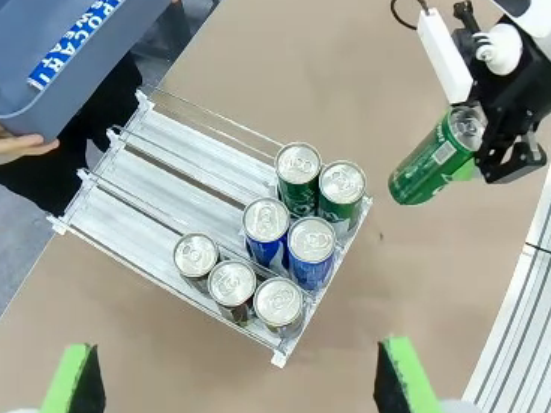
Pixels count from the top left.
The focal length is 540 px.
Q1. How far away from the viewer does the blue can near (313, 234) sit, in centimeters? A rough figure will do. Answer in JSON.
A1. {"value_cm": 56}

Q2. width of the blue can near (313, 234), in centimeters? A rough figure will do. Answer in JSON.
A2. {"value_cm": 5}

